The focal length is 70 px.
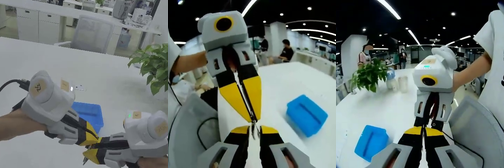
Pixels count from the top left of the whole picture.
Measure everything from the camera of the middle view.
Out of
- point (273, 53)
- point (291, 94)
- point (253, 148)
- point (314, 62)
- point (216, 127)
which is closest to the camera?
point (253, 148)

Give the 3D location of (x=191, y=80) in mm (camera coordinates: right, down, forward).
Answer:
(-2451, -199, 2282)

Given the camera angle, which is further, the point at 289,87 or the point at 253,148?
the point at 289,87

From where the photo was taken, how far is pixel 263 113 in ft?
0.994

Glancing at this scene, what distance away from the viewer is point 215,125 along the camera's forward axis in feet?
0.889

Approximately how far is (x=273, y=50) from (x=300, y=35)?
102.88 inches

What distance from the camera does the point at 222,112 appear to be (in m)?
0.329

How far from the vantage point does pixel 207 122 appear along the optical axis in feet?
0.795

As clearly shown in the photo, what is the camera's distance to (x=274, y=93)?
1.349 ft

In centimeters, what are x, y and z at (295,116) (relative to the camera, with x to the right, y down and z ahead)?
(16.0, 11.6, 22.0)

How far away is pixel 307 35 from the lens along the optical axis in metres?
3.202

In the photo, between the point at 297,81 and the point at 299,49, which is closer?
the point at 297,81

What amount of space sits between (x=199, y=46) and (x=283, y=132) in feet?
16.152

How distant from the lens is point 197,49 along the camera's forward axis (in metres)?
3.106

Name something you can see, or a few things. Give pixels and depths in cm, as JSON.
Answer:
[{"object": "container", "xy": [305, 115], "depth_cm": 24.1}]

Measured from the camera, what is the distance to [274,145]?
0.046 m

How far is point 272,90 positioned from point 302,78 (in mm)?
337

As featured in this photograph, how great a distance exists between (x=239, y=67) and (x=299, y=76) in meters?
0.630
